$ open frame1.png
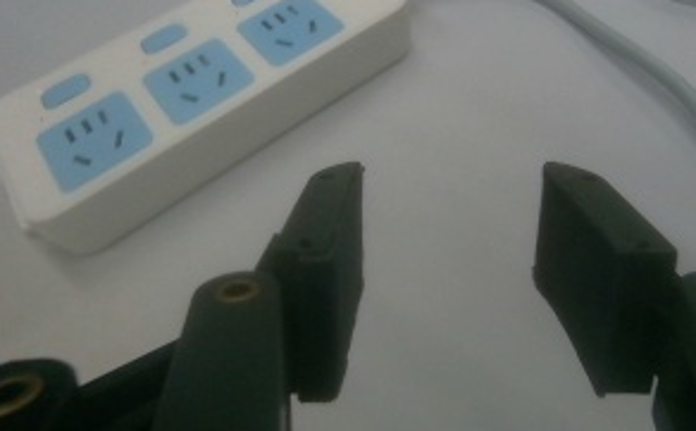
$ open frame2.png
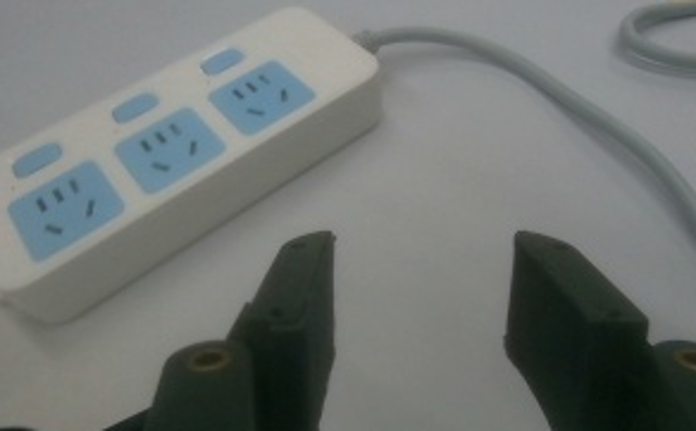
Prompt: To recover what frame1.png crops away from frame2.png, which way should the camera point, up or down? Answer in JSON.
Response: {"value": "up"}

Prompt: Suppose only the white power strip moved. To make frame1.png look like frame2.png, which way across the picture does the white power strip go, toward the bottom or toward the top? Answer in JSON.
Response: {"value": "toward the bottom"}

